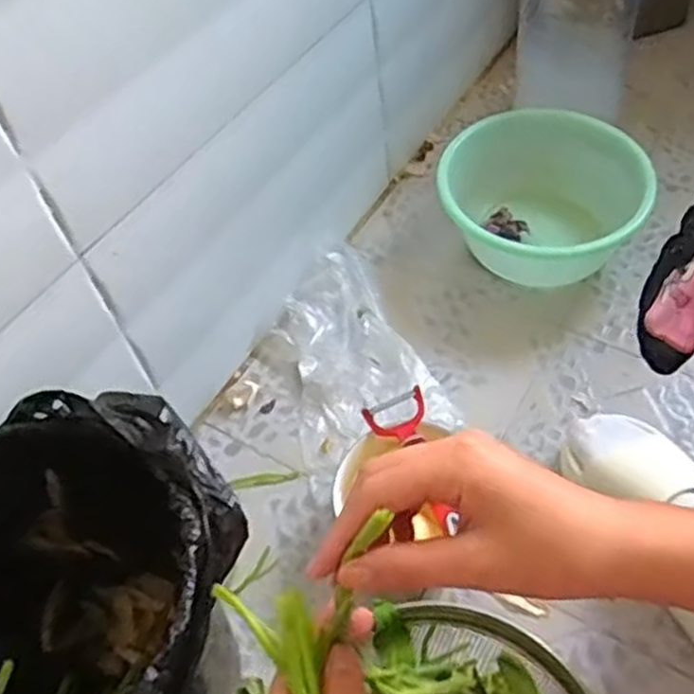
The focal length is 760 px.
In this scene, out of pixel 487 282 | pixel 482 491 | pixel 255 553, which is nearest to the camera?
pixel 482 491

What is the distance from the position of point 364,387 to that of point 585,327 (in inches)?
11.22

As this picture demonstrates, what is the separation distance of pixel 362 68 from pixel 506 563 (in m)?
0.748

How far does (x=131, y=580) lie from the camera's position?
728 mm

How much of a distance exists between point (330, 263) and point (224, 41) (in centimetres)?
29.6

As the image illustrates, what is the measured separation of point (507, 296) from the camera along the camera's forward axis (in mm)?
959

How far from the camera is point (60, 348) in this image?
2.831ft

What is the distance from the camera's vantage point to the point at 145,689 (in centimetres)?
46.6

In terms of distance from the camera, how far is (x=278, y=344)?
933 millimetres

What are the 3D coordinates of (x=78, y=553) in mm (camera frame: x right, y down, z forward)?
(-225, 172, 695)

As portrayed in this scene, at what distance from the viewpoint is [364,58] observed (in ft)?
2.997

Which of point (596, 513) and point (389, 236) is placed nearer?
point (596, 513)

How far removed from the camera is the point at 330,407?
0.876m

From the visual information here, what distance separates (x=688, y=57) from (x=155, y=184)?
3.306ft

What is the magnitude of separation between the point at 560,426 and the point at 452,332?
0.182 m

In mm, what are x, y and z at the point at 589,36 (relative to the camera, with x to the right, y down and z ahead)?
(352, -451, 1031)

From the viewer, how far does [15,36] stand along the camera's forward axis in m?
0.819

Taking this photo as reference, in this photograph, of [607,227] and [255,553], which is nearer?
[255,553]

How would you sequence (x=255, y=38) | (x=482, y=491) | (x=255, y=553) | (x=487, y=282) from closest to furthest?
(x=482, y=491)
(x=255, y=553)
(x=255, y=38)
(x=487, y=282)

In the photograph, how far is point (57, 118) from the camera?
87.6 centimetres

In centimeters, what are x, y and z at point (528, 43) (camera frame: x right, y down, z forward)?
(26.4, -44.2, 104.0)

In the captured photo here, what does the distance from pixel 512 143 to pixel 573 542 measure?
772 millimetres

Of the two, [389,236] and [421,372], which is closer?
[421,372]
